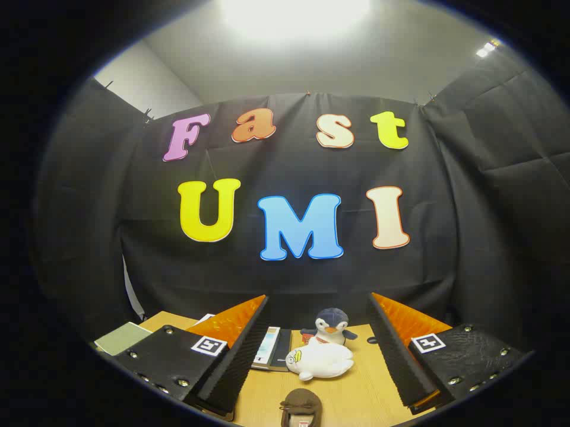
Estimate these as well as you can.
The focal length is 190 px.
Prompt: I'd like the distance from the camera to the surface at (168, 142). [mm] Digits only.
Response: 962

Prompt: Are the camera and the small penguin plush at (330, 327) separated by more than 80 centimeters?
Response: No.

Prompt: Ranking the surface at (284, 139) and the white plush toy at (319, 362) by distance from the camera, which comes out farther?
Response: surface at (284, 139)

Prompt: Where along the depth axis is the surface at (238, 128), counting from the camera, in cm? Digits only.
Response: 91.9

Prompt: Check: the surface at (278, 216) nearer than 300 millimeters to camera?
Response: No.

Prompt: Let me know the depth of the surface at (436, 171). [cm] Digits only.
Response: 68.9

